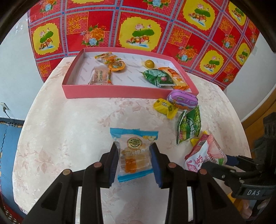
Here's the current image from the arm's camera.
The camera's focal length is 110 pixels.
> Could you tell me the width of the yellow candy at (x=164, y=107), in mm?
Approximately 25 mm.
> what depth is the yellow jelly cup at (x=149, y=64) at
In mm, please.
Somewhere near 258 mm.
